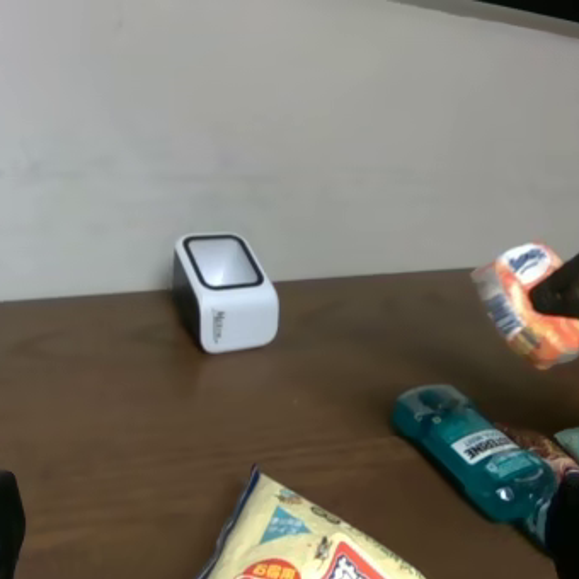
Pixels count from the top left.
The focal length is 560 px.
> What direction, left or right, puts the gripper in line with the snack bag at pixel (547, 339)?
right
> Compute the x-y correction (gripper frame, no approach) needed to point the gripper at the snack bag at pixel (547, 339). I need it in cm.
16 cm to the right; 9 cm down
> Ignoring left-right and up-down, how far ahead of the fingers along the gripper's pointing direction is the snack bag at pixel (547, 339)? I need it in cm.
about 22 cm
